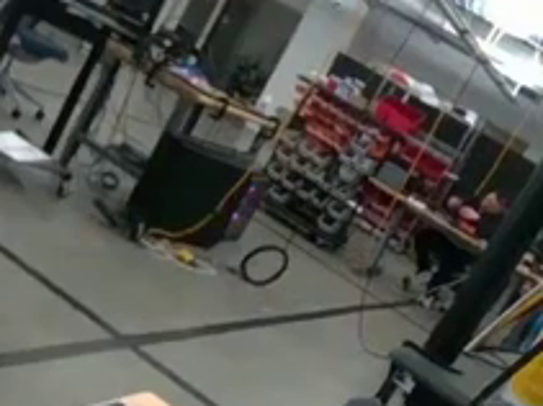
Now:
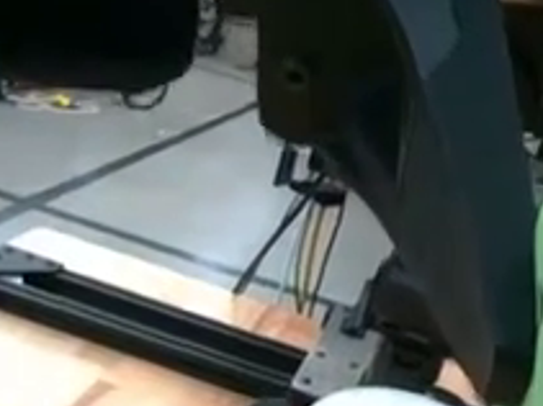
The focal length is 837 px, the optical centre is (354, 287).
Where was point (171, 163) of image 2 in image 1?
[265, 340]
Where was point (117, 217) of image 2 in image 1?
[199, 378]
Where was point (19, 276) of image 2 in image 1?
out of view
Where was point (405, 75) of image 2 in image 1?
moved
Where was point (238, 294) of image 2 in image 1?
out of view
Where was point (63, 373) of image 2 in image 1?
out of view
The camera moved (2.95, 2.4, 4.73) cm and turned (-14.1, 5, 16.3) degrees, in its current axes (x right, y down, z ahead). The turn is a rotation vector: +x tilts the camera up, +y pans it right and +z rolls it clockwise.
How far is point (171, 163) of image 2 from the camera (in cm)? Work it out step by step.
In image 1: (265, 340)
Lens distortion: small
With the camera's turn undone = (265, 340) rotated by (14.1, -5, -16.3) degrees = (179, 169)
Shift in x = 179 - 171 = 8 px, too small to triangulate
Depth by eye ≈ 386.0 cm
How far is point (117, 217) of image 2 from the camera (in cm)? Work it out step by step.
In image 1: (199, 378)
Lens distortion: small
With the camera's turn undone = (199, 378) rotated by (14.1, -5, -16.3) degrees = (126, 225)
Shift in x = 126 - 117 = 9 px, too small to triangulate
Depth by eye ≈ 315.5 cm
